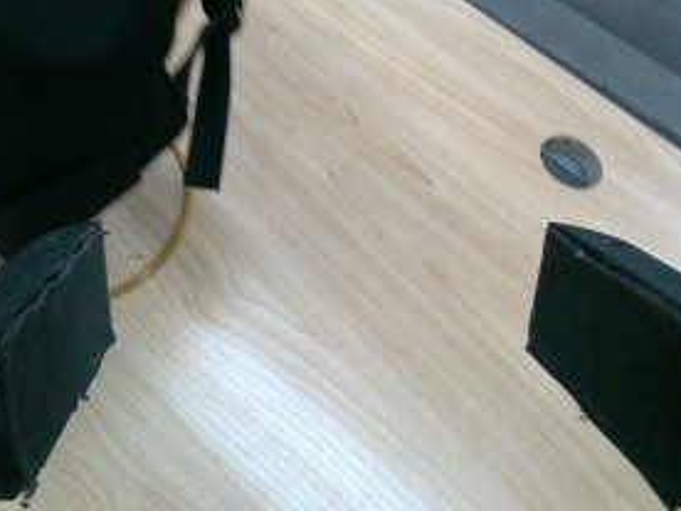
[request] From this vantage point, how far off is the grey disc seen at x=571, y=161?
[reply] Roughly 0.414 m from the viewpoint.
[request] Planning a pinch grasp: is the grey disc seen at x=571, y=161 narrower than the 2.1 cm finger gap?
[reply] no
